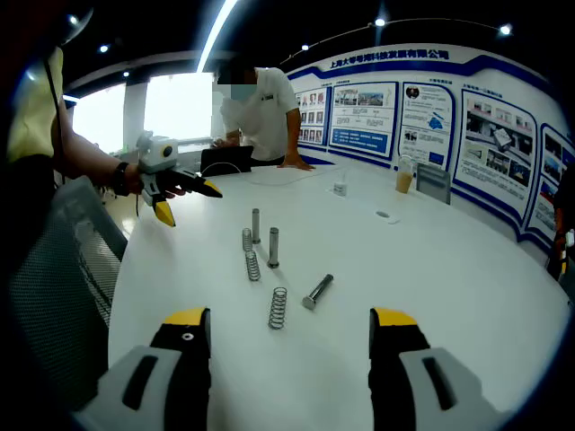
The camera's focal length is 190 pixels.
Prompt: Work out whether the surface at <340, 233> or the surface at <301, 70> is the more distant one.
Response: the surface at <301, 70>

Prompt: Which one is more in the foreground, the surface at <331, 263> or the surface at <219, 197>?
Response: the surface at <331, 263>

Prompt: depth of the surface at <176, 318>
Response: around 7.5 centimeters

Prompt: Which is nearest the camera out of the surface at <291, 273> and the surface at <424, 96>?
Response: the surface at <291, 273>

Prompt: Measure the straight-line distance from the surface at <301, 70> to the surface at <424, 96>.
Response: around 263.8 centimeters

